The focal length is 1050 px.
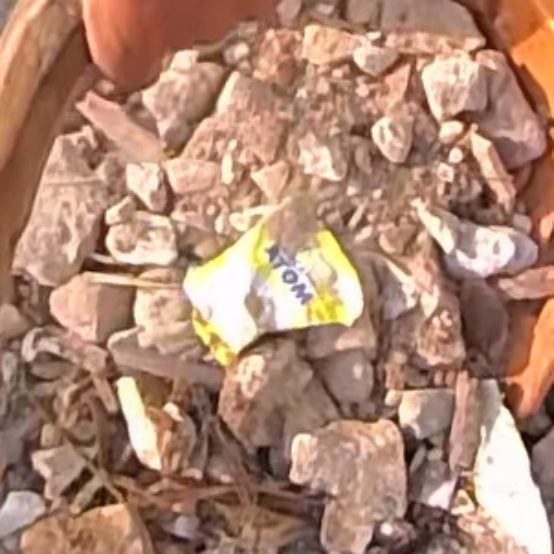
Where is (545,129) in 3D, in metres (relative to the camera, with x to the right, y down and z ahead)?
(0.202, -0.111, 0.776)

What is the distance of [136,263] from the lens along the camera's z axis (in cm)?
76.4

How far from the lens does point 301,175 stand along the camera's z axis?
0.76m

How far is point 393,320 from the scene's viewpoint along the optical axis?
741 millimetres

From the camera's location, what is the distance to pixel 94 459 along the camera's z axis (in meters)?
0.75

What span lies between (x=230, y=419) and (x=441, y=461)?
0.16 metres

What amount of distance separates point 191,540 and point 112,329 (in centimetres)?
16.0

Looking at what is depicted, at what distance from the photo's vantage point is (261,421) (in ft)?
2.42

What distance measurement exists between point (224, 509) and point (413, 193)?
261mm

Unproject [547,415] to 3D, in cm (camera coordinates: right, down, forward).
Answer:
(20.2, 10.4, 77.3)

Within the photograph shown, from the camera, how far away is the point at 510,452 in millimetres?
740

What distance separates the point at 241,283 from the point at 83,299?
0.12m

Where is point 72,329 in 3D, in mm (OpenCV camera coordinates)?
(-143, 37, 765)

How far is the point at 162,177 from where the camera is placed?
775 mm

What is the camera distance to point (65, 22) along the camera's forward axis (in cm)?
39.7

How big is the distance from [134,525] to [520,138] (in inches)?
15.36

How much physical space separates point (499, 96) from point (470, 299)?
0.502 feet

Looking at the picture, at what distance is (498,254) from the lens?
2.448 ft
